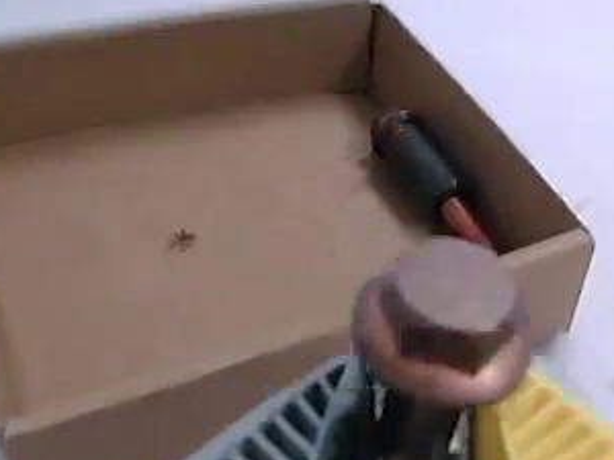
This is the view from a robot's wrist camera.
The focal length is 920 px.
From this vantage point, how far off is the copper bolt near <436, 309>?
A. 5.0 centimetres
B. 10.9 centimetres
B
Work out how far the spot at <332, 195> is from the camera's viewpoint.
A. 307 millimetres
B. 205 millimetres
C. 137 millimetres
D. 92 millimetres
A
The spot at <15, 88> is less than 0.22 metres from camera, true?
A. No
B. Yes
A
